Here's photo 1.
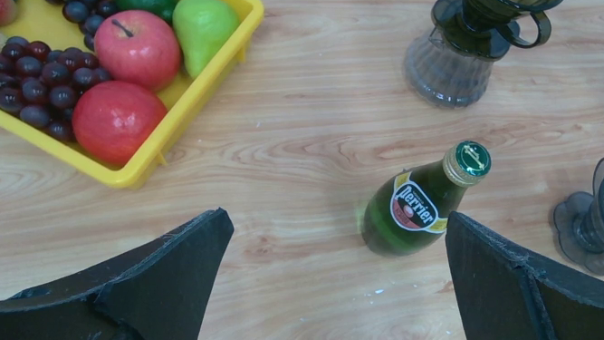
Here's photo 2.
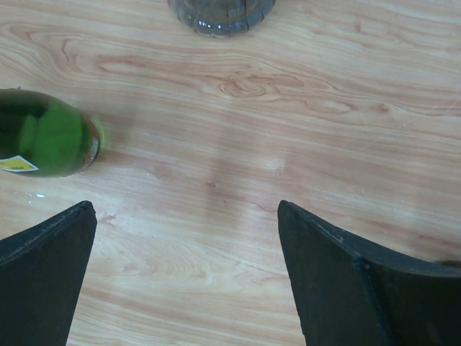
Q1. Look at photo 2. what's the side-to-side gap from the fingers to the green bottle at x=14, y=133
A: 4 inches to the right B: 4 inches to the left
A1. B

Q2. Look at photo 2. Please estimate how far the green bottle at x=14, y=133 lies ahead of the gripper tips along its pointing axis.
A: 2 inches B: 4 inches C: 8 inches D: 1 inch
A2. A

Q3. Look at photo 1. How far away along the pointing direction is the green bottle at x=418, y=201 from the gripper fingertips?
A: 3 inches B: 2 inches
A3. A

